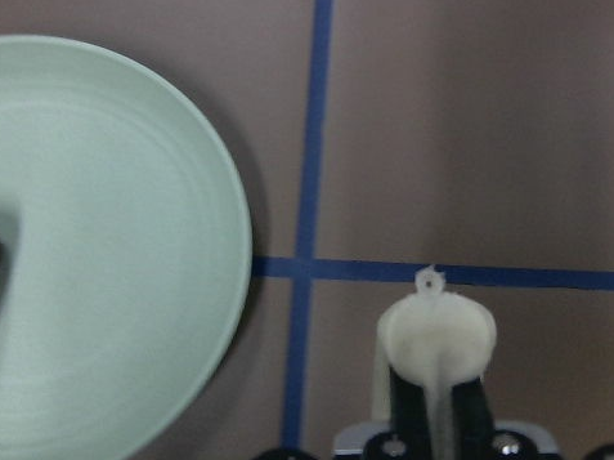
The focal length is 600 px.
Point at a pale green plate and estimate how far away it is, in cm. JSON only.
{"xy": [106, 184], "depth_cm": 28.2}
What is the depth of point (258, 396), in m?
0.276
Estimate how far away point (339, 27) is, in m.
0.314
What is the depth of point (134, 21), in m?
0.300
